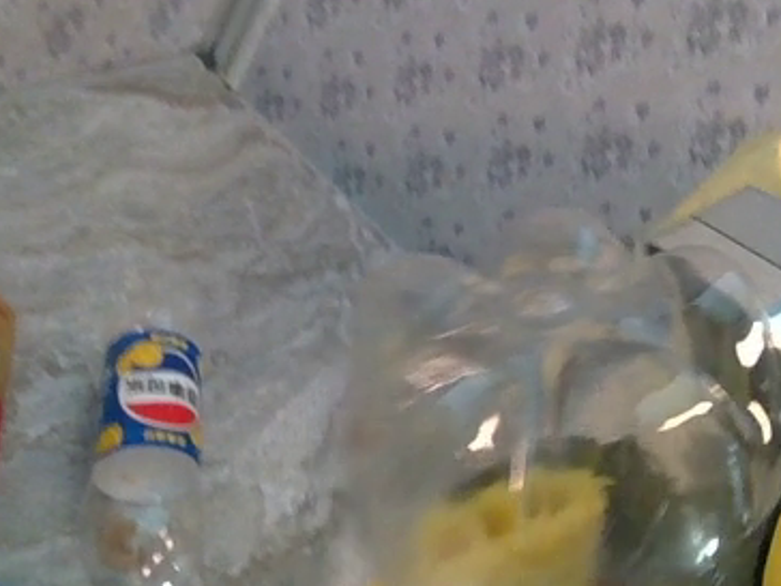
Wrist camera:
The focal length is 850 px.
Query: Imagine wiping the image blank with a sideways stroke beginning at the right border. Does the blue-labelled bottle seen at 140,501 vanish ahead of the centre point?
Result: no
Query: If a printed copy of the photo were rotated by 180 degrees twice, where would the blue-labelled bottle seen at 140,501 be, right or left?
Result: left
